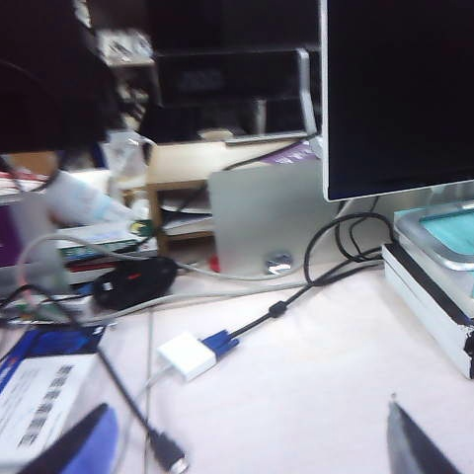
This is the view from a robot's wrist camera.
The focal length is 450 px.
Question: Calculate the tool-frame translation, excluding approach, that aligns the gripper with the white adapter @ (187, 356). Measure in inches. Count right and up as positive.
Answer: [-4.2, -10.7]

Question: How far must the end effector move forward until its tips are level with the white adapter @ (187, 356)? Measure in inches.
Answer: 11.8

